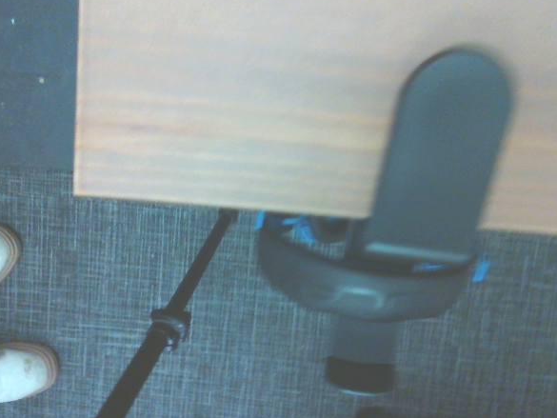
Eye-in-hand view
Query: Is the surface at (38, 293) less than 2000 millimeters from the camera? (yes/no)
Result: yes
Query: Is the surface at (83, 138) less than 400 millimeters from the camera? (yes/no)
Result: yes
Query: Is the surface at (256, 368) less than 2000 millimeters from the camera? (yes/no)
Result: yes
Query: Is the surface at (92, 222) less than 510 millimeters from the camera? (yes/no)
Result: no
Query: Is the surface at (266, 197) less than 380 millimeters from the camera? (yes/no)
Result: yes
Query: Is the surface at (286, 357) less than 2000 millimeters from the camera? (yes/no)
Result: yes
